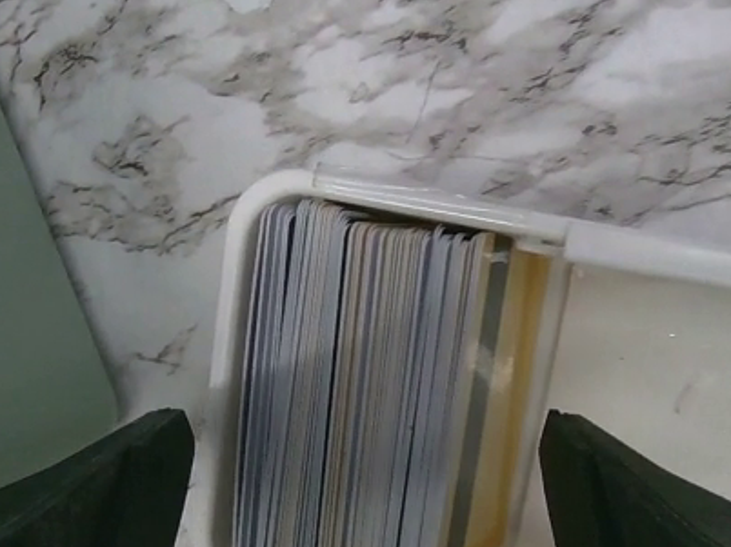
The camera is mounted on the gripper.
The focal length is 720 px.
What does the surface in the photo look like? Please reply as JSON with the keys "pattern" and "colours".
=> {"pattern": "marble", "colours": ["white", "grey"]}
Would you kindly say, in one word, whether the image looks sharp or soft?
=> Soft
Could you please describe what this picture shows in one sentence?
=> A white-rimmed container tightly packed with thin, card-like items standing on edge sits on a marble-patterned surface, with two dark gripper fingers at the bottom corners and a flat green object at the left.
Which way, and how far, should the hand shift sideways to be centered on the cards located at 355,413, in m?
=> left: 0.002
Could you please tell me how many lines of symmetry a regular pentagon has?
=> Five lines of symmetry
Guess how far the cards located at 355,413 is from the lens. Use m. Leave out the unit.
=> 0.148
